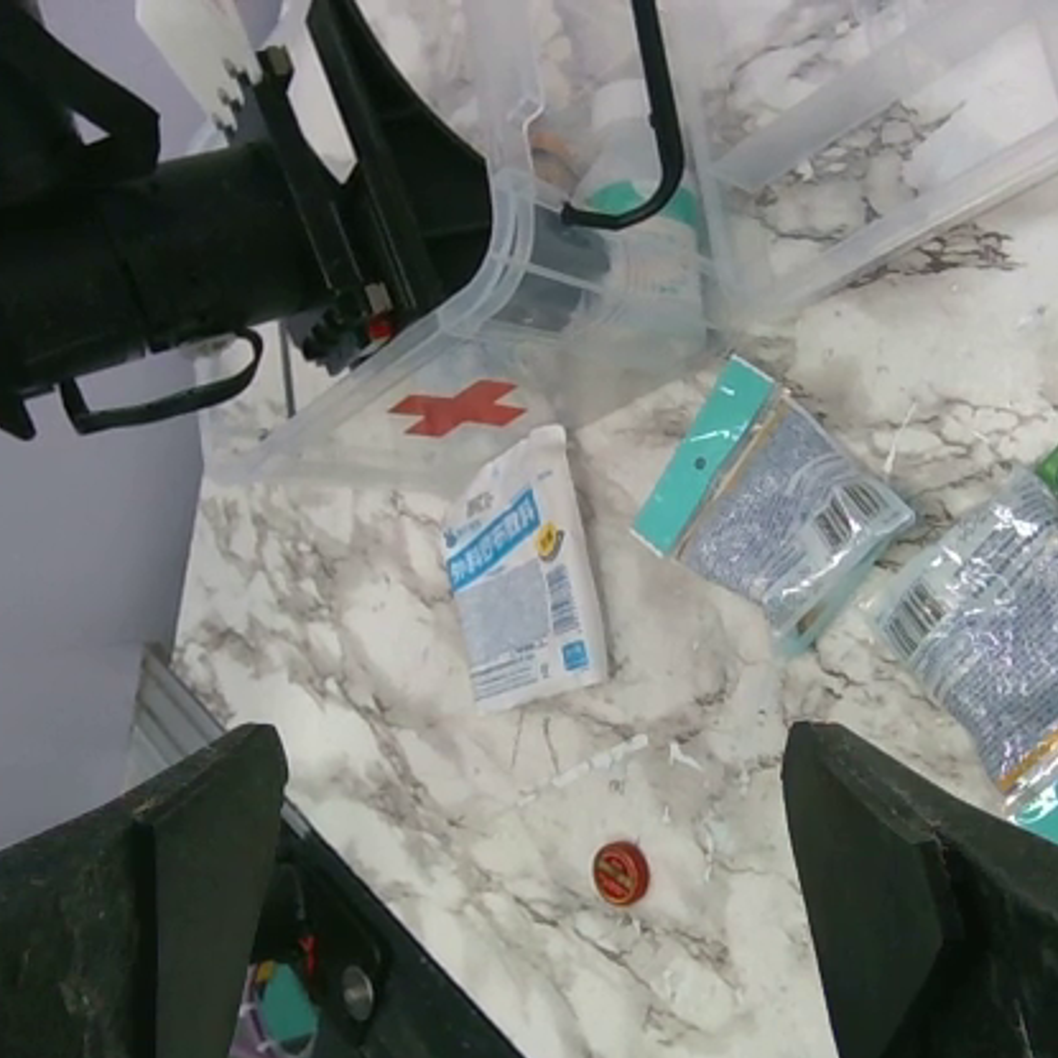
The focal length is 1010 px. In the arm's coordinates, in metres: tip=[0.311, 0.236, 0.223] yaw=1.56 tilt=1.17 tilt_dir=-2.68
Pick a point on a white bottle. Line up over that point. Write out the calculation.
White bottle: at (651, 307)
Going straight down, the gripper lands at: (1053, 715)
Gap right in the picture ≈ -0.120 m
Gap up in the picture ≈ 0.144 m
Picture right, in the arm's axes = (cos(yaw), sin(yaw)) = (cos(1.56), sin(1.56)) = (0.011, 1.000)
Picture up, in the arm's axes = (-sin(yaw), cos(yaw)) = (-1.000, 0.011)
Move = gap right · picture right + gap up · picture up = -0.120 · (0.011, 1.000) + 0.144 · (-1.000, 0.011) = (-0.145, -0.118) m
Target = tip + move = (0.311, 0.236) + (-0.145, -0.118) = (0.166, 0.118) m
Distance to move = √((-0.145)² + (-0.118)²) = 0.187 m
Lined up before the move (within 0.02 m)? 0.187 ≥ 0.02, so no
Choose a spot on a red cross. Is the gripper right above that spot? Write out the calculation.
Red cross: at (480, 406)
Going straight down, the gripper lands at: (1053, 715)
Gap right in the picture ≈ -0.204 m
Gap up in the picture ≈ 0.124 m
Picture right, in the arm's axes = (cos(yaw), sin(yaw)) = (cos(1.56), sin(1.56)) = (0.011, 1.000)
Picture up, in the arm's axes = (-sin(yaw), cos(yaw)) = (-1.000, 0.011)
Move = gap right · picture right + gap up · picture up = -0.204 · (0.011, 1.000) + 0.124 · (-1.000, 0.011) = (-0.126, -0.203) m
Target = tip + move = (0.311, 0.236) + (-0.126, -0.203) = (0.185, 0.033) m
Distance to move = √((-0.126)² + (-0.203)²) = 0.239 m
Lined up (within 0.02 m)? 0.239 ≥ 0.02, so no
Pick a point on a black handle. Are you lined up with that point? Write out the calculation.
Black handle: at (587, 217)
Going straight down, the gripper lands at: (1053, 715)
Gap right in the picture ≈ -0.101 m
Gap up in the picture ≈ 0.153 m
Picture right, in the arm's axes = (cos(yaw), sin(yaw)) = (cos(1.56), sin(1.56)) = (0.011, 1.000)
Picture up, in the arm's axes = (-sin(yaw), cos(yaw)) = (-1.000, 0.011)
Move = gap right · picture right + gap up · picture up = -0.101 · (0.011, 1.000) + 0.153 · (-1.000, 0.011) = (-0.154, -0.099) m
Target = tip + move = (0.311, 0.236) + (-0.154, -0.099) = (0.157, 0.137) m
Distance to move = √((-0.154)² + (-0.099)²) = 0.183 m
Lined up (within 0.02 m)? 0.183 ≥ 0.02, so no
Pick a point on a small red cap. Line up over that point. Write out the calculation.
Small red cap: at (620, 873)
Going straight down, the gripper lands at: (1053, 715)
Gap right in the picture ≈ -0.180 m
Gap up in the picture ≈ -0.067 m
Picture right, in the arm's axes = (cos(yaw), sin(yaw)) = (cos(1.56), sin(1.56)) = (0.011, 1.000)
Picture up, in the arm's axes = (-sin(yaw), cos(yaw)) = (-1.000, 0.011)
Move = gap right · picture right + gap up · picture up = -0.180 · (0.011, 1.000) + (-0.067) · (-1.000, 0.011) = (0.065, -0.181) m
Target = tip + move = (0.311, 0.236) + (0.065, -0.181) = (0.376, 0.055) m
Distance to move = √(0.065² + (-0.181)²) = 0.192 m
Lined up before the move (within 0.02 m)? 0.192 ≥ 0.02, so no
